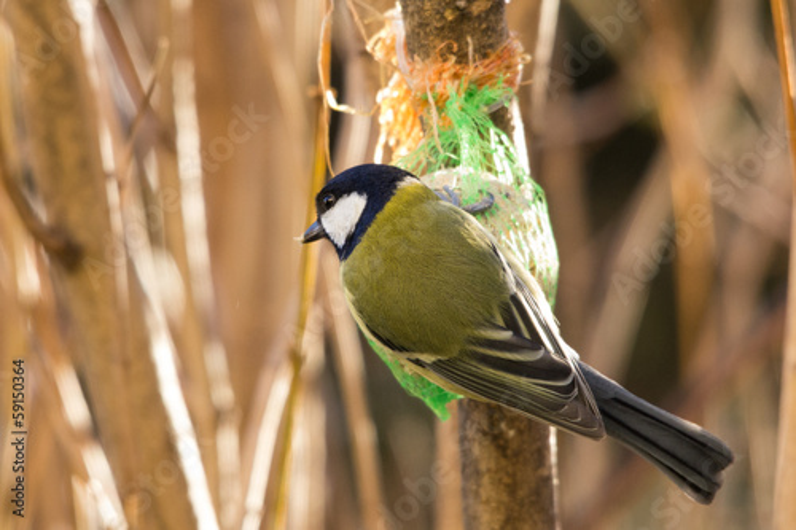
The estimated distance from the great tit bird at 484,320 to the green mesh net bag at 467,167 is 4.1 centimetres.
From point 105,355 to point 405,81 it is 10.9 centimetres.
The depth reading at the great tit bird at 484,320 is 35.9 centimetres.
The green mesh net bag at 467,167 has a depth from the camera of 36.5 centimetres.
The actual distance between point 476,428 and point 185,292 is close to 9.7 centimetres.
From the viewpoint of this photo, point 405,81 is 37.6 centimetres away.
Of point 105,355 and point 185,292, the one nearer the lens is point 105,355.
